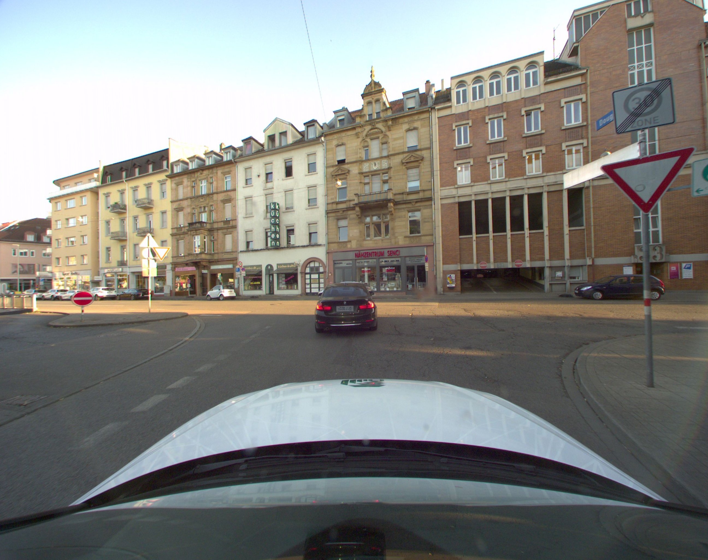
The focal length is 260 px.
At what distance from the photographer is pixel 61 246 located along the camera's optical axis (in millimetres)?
44570

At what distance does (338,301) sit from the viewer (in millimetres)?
6901

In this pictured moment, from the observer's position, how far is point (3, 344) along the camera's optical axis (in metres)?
7.44

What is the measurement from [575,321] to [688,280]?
18111 millimetres

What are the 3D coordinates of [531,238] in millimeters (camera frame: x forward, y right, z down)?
(21261, 13813, -3139)

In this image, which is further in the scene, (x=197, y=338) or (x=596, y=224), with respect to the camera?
(x=596, y=224)

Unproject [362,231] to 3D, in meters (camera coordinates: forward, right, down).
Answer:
(25.89, 0.35, -4.56)

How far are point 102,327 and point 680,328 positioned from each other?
18.7 metres

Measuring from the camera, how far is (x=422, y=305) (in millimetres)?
13722

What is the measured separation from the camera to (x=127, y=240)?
38523 mm

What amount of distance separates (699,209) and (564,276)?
860 centimetres

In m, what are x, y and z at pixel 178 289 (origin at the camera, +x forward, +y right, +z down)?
(35.02, -23.82, 1.44)

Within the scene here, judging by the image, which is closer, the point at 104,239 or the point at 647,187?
the point at 647,187

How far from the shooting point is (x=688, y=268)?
17928mm

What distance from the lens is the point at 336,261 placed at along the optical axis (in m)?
27.0

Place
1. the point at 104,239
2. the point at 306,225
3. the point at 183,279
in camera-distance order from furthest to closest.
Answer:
the point at 104,239 > the point at 183,279 > the point at 306,225

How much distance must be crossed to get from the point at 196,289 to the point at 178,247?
6.70 m

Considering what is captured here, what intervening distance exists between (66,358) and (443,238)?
904 inches

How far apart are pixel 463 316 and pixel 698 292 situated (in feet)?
64.3

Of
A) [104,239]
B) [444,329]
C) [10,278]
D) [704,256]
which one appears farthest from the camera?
[10,278]

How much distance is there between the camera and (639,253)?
18.7 m

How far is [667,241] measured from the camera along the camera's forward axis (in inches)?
720

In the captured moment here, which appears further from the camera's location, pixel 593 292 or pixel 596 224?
pixel 596 224
